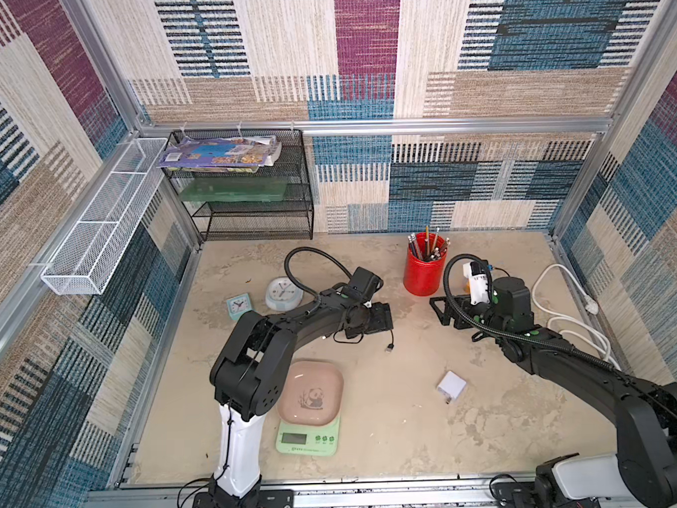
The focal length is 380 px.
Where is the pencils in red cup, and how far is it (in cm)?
(427, 250), 103.6 cm
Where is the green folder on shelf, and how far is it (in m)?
(198, 189), 1.015 m
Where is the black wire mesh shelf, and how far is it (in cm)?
(275, 199), 96.2 cm
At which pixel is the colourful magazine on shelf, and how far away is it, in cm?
(222, 152), 84.3 cm
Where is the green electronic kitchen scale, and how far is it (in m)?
(325, 437), 0.817 m
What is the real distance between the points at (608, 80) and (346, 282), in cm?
78.4
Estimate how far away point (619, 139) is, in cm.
97.3
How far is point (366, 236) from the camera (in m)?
1.254
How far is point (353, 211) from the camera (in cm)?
120.1
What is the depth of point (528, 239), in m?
1.233
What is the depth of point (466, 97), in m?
0.926
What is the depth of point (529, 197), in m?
1.176
